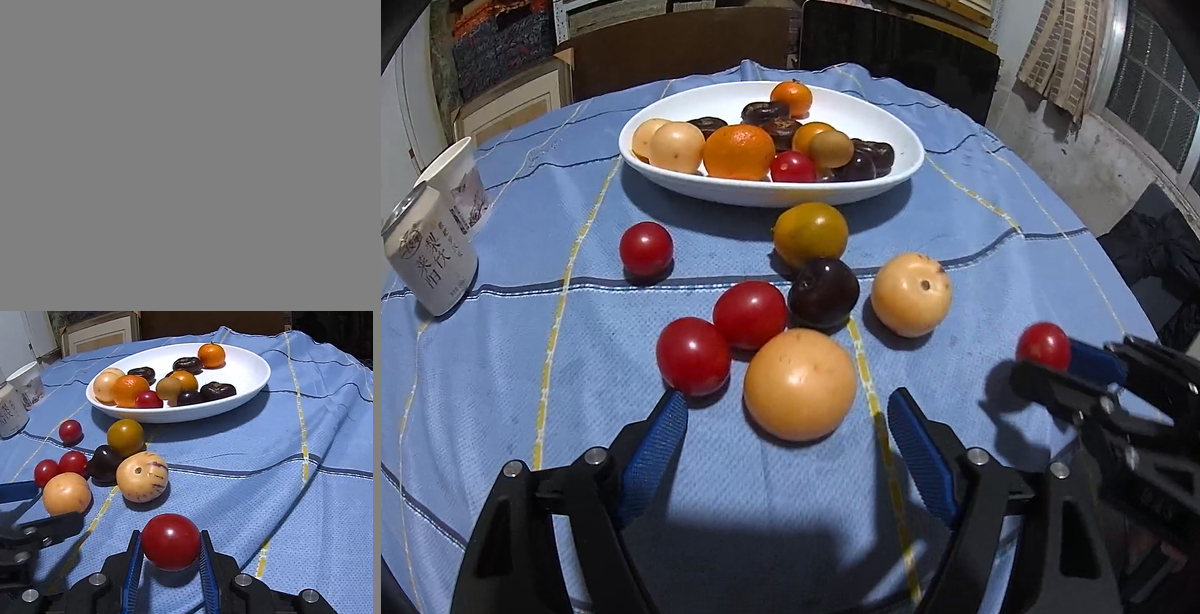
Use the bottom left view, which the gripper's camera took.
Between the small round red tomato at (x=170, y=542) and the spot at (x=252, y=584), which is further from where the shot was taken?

the small round red tomato at (x=170, y=542)

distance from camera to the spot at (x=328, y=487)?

16.4 cm

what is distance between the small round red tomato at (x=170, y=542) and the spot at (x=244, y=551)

5.9 cm

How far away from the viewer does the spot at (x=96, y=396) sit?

27.2 cm

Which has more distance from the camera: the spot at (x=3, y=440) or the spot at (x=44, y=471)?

the spot at (x=3, y=440)

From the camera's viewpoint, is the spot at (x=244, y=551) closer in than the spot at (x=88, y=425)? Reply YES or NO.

YES

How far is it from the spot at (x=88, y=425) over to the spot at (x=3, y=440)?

19.3 cm

